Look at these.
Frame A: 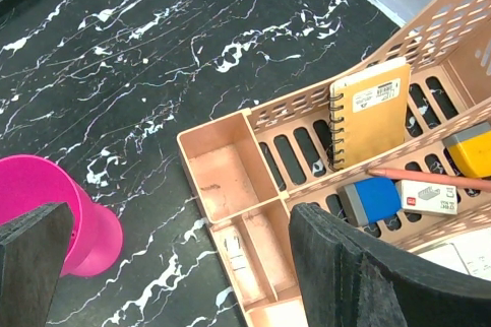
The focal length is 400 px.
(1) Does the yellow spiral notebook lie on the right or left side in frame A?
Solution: right
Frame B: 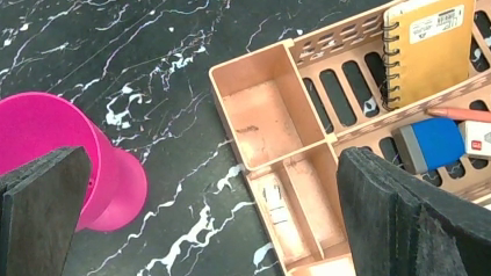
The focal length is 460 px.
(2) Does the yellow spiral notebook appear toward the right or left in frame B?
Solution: right
